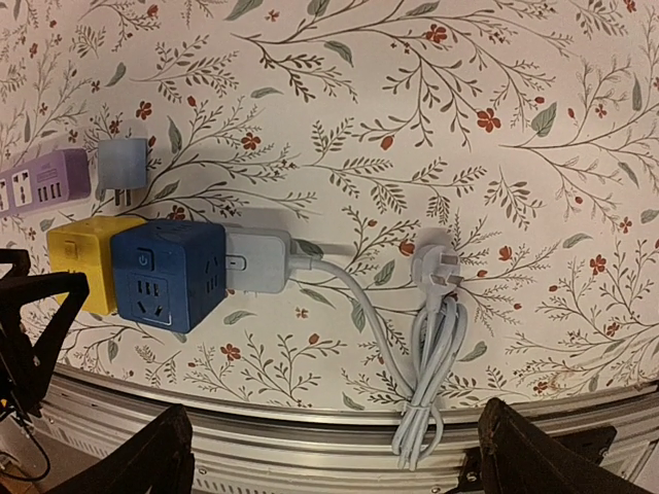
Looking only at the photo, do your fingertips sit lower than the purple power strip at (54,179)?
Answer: Yes.
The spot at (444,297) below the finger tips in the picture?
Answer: No.
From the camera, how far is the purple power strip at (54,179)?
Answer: 24.8 cm.
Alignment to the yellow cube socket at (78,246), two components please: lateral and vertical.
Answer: 17.2 cm left and 0.4 cm up.
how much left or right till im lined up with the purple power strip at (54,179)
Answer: 25.3 cm left.
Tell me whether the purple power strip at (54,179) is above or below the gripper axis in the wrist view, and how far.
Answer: 3.8 cm up.
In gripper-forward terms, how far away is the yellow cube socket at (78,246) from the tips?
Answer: 11.7 cm.
